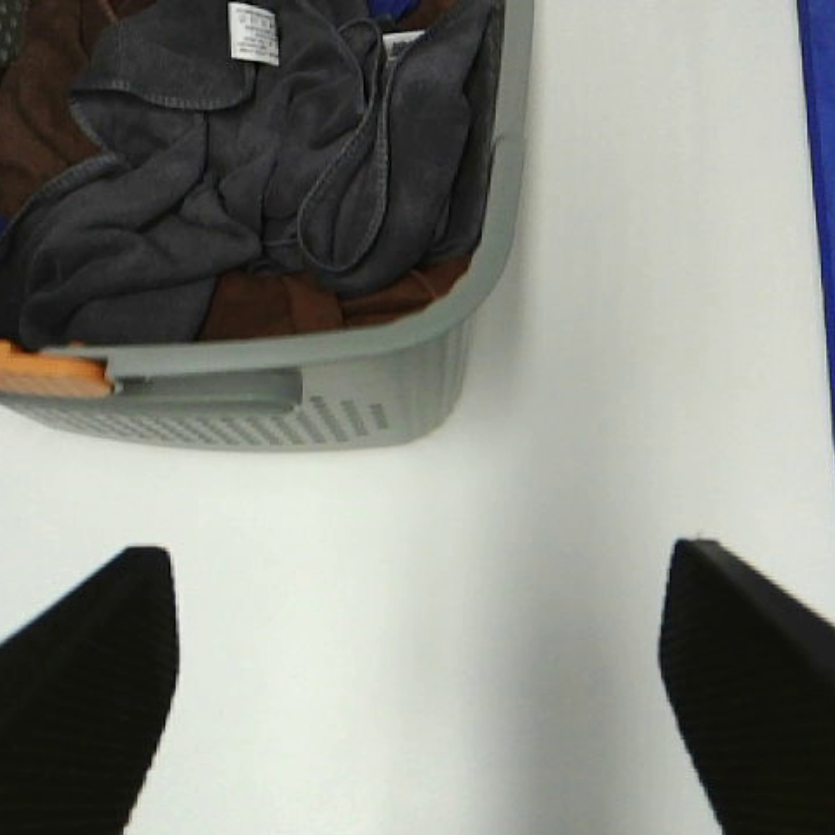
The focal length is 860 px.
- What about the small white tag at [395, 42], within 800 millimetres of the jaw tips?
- Yes
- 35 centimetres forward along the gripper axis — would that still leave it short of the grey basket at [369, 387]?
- No
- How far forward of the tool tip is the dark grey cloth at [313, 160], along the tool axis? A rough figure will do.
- Approx. 34 centimetres
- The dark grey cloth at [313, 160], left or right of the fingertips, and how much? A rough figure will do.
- Left by 5 centimetres
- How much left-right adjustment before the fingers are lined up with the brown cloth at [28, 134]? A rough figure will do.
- Left by 18 centimetres
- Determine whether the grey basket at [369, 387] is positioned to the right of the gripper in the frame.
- No
